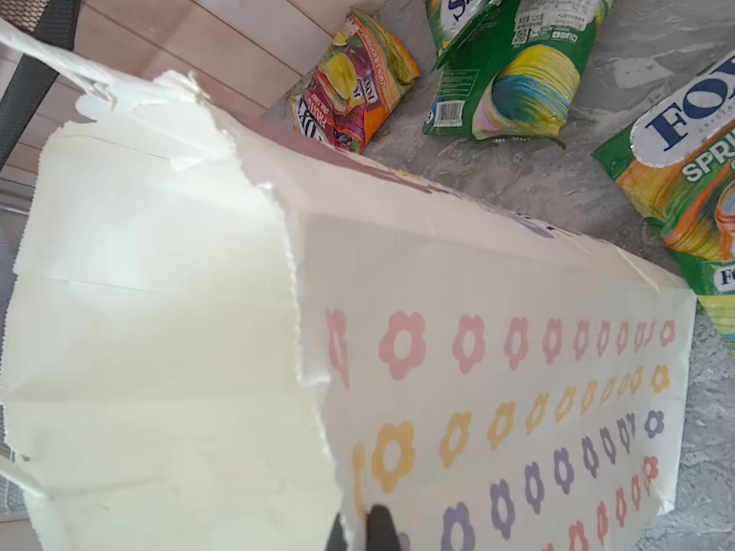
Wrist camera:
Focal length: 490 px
Q1. Report the depth value at pixel (x=22, y=384). Round it.
A1. About 20 centimeters.

Q2. is pixel (x=575, y=56) more distant from the lens than pixel (x=384, y=469)
True or false?
A2. true

Q3. Next, the distance between pixel (x=461, y=303) and pixel (x=485, y=161). Round it.
A3. Close to 30 centimeters.

Q4. Less than 60 centimeters from the camera: is that where pixel (x=569, y=52) is? True or false?
A4. true

Q5. Less than 60 centimeters from the camera: is that where pixel (x=485, y=161) is? True or false?
A5. true

Q6. What's the depth to pixel (x=418, y=387)? Round it.
A6. I'd say 10 centimeters.

Q7. i need the depth for pixel (x=461, y=303)
Round it.
A7. That's 11 centimeters.

